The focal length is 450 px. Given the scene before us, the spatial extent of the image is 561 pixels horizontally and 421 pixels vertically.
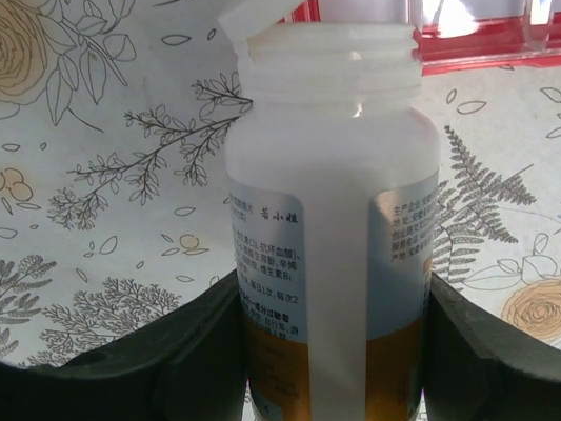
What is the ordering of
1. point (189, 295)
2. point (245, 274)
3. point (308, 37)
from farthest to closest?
point (189, 295)
point (245, 274)
point (308, 37)

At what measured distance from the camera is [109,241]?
0.621 ft

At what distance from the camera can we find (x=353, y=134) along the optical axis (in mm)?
85

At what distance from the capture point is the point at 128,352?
0.260 feet

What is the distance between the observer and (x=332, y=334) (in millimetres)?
97

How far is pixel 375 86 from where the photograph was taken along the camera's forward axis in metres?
0.085

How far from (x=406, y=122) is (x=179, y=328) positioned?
0.061 m

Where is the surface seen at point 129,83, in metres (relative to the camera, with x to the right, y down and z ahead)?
(-0.048, -0.041, 0.155)

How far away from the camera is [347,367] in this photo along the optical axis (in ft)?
0.326

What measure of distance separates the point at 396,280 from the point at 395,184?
2.2 centimetres

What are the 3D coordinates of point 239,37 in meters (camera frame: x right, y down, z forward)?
(-0.007, -0.033, 0.088)

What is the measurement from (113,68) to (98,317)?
4.43 inches

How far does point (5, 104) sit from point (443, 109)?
147 millimetres

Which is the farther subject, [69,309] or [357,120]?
[69,309]

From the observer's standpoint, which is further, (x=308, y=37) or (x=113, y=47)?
(x=113, y=47)

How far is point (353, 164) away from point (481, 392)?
0.150 feet

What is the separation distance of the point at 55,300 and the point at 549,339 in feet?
0.742

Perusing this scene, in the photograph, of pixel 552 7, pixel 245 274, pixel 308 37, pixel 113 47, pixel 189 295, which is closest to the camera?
pixel 308 37

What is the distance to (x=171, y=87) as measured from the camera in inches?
6.09

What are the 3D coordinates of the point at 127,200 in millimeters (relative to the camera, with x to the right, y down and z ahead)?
(-56, -4, 178)

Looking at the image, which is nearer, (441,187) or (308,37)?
(308,37)

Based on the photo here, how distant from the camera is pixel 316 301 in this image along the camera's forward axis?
94 mm

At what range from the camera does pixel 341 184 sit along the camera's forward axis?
85mm
